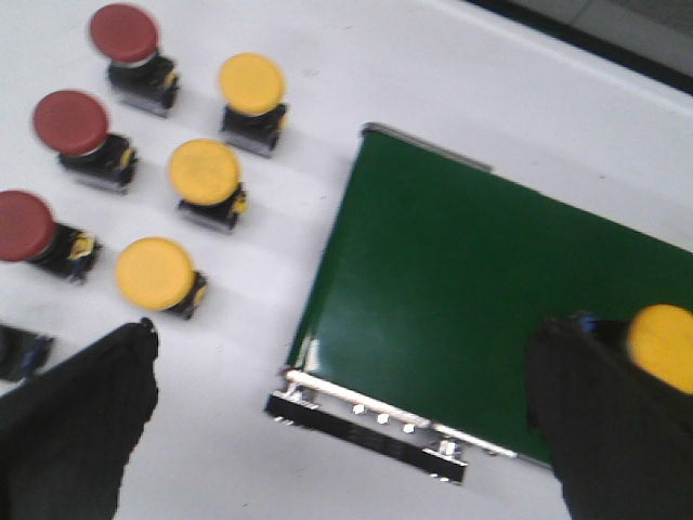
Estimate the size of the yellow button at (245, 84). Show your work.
Physical span: about 3.6 cm
Edge pixels: (220, 84), (284, 84)
Span in pixels = 284 - 220 = 64 px
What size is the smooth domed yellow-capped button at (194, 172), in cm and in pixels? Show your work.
Physical span: about 3.6 cm
Edge pixels: (169, 172), (238, 172)
Span in pixels = 238 - 169 = 69 px
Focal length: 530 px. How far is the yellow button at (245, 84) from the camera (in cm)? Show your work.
Distance from the camera = focal length * physical span / span in pixels = 530 * 3.6 / 64 = 29.8 cm
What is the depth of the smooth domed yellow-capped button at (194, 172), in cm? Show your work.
Distance from the camera = focal length * physical span / span in pixels = 530 * 3.6 / 69 = 27.7 cm
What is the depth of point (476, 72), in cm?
41.9
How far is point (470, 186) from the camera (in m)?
0.315
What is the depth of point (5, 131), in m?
0.347
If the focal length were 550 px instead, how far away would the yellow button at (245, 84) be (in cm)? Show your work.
Distance from the camera = focal length * physical span / span in pixels = 550 * 3.6 / 64 = 30.9 cm
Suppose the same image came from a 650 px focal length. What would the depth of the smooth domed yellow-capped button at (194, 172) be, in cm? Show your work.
Distance from the camera = focal length * physical span / span in pixels = 650 * 3.6 / 69 = 33.9 cm
